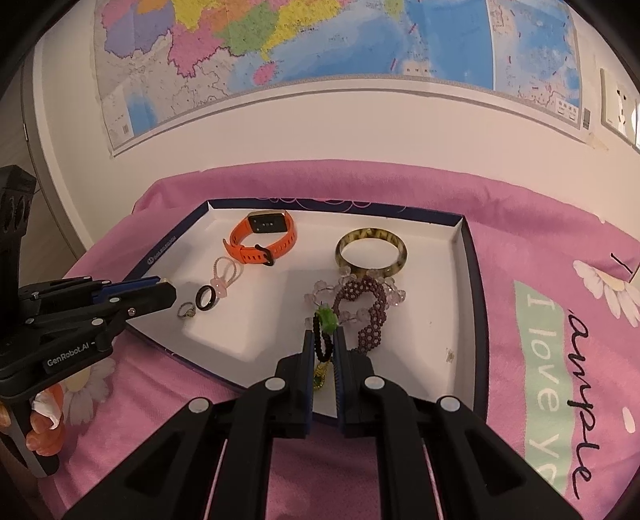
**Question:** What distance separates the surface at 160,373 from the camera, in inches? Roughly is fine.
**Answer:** 6 inches

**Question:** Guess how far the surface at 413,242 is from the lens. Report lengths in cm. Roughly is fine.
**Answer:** 22 centimeters

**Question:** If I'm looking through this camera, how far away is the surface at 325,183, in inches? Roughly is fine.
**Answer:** 12 inches

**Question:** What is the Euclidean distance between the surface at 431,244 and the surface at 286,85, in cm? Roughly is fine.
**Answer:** 26 centimeters

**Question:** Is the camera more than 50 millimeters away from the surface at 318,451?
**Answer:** yes

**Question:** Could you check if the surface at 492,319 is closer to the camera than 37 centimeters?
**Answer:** yes

